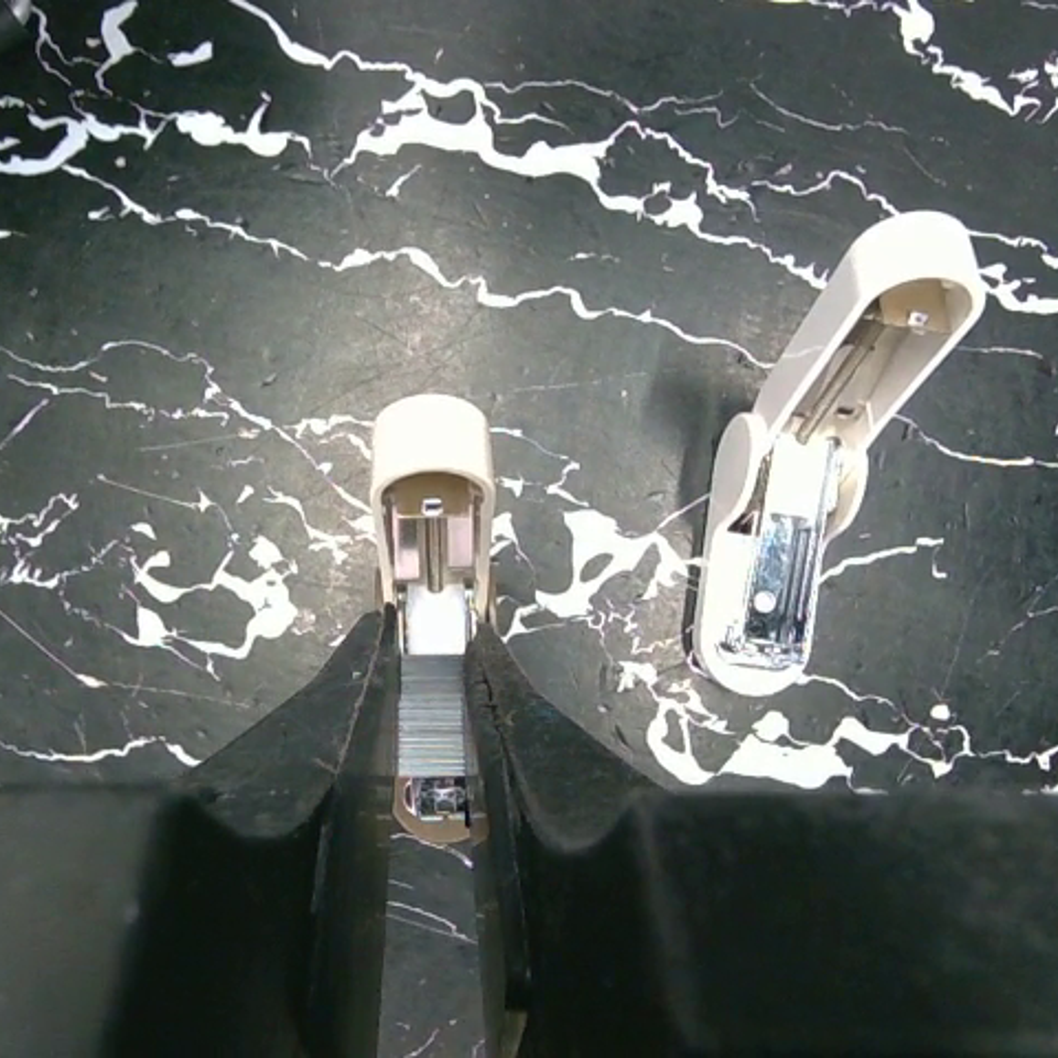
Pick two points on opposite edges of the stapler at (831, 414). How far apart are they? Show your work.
Real size ≈ 10.8 cm
Endpoints: (704, 669), (933, 212)
Apparent size = √((933 - 704)² + (669 - 212)²) = 511 px
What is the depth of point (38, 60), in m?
0.219
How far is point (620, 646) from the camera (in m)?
0.215
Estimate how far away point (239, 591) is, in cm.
21.4
